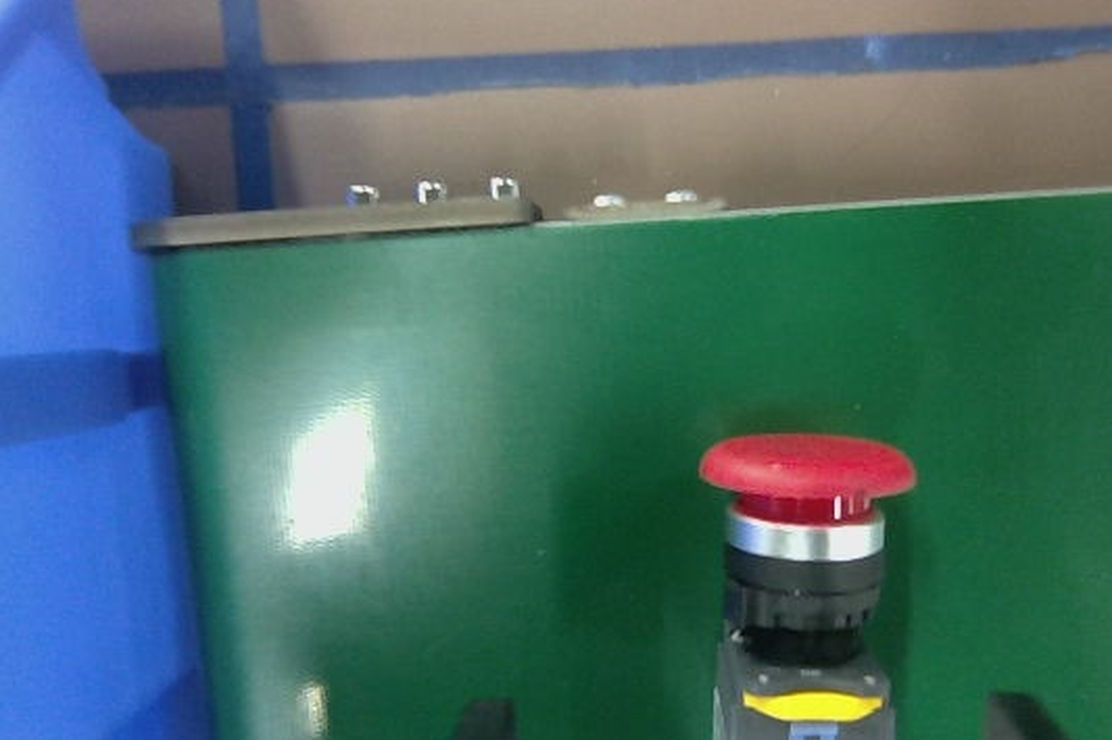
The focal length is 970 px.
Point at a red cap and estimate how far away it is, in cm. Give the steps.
Pixel: (791, 478)
Opposite edges: (704, 479), (914, 479)
Apparent size = 914 - 704 = 210 px
Actual size ≈ 4.2 cm
Depth = focal length × actual size / apparent size = 970 × 4.2 / 210 = 19.4 cm
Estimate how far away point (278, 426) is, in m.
0.212
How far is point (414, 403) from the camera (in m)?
0.212
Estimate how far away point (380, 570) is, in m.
0.214
